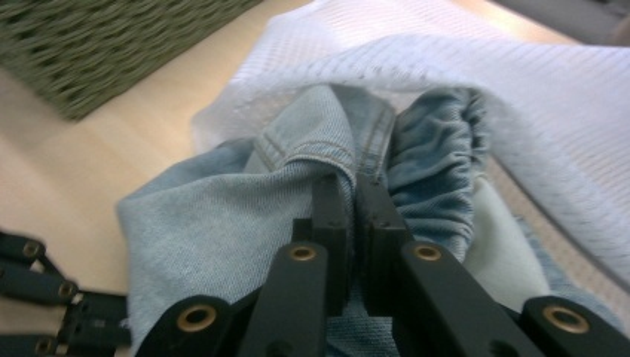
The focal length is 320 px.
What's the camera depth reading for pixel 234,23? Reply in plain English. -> Looks like 30.8 cm.
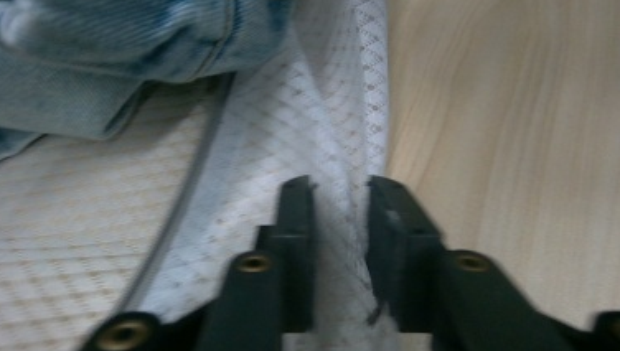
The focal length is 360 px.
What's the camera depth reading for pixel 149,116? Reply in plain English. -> Looks like 12.8 cm.
